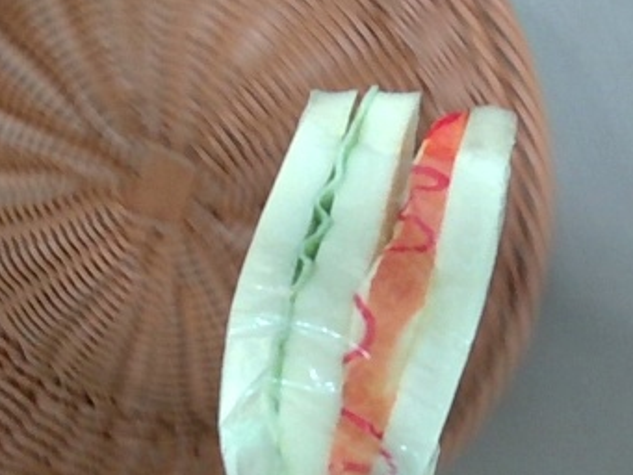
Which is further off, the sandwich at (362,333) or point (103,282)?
Point (103,282)

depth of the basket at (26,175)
About 31.3 centimeters

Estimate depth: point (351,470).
About 12.3 centimeters

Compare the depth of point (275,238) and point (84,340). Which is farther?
Point (84,340)

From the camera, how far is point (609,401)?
About 29.5 centimeters

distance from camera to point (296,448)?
About 12.5 centimeters

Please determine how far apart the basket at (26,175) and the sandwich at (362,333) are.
About 22.5 centimeters

